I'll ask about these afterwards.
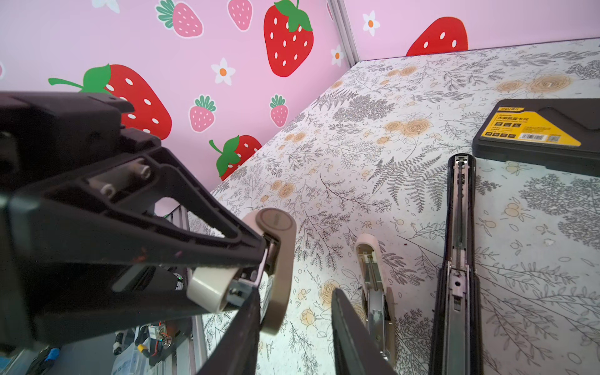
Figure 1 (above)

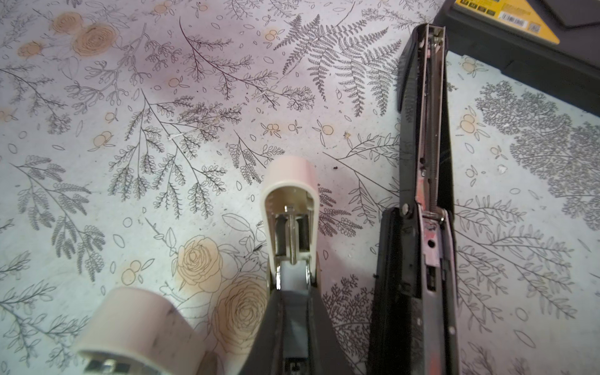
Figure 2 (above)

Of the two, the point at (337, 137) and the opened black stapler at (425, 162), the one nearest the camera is the opened black stapler at (425, 162).
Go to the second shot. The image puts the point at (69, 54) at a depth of 18.9 cm.
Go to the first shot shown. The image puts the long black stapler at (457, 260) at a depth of 19.6 cm.
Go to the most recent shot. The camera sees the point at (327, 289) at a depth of 12.5 cm.
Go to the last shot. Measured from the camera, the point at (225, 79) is 17.9 cm away.
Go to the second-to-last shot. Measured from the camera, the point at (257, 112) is 66.8 cm away.
